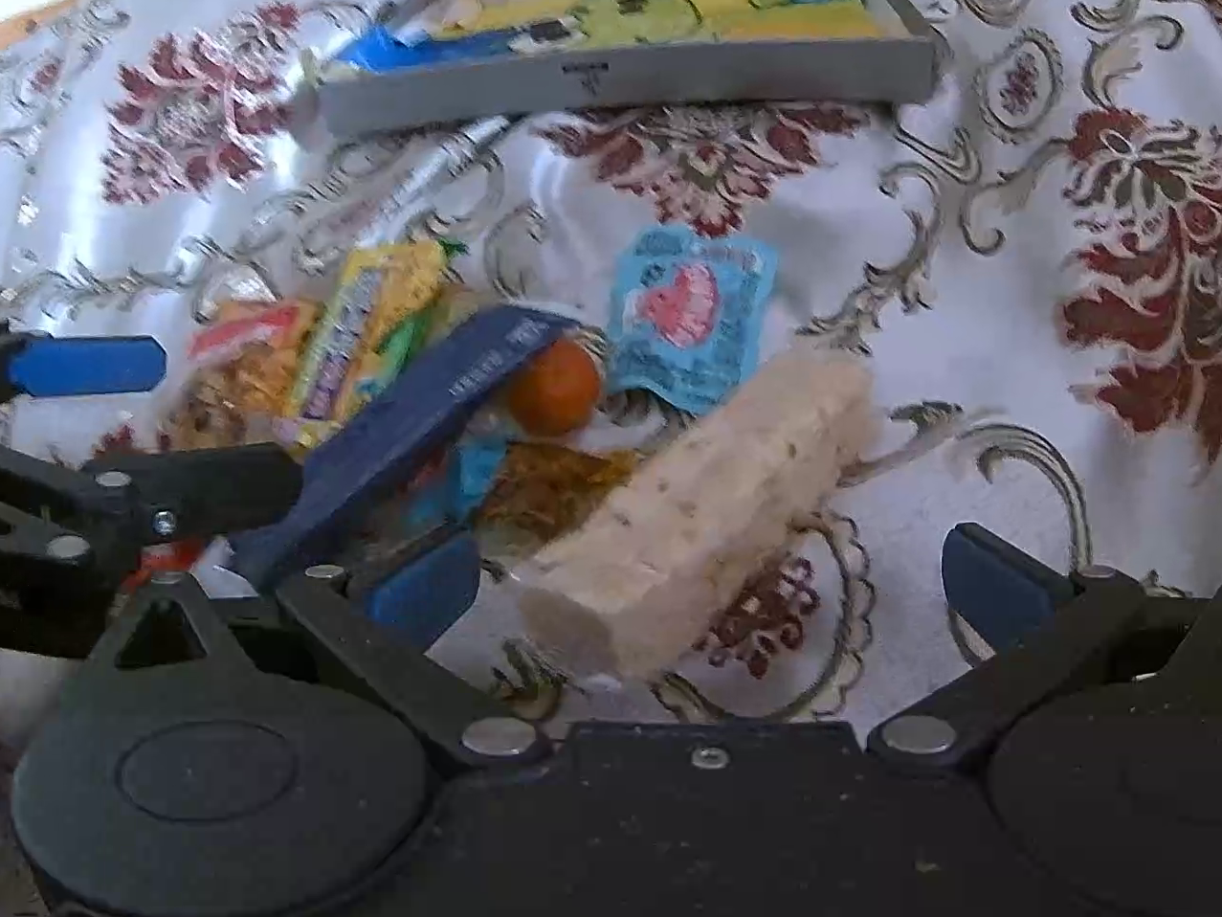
> Looking at the light blue packet near <689, 296>, how wide is it?
61 mm
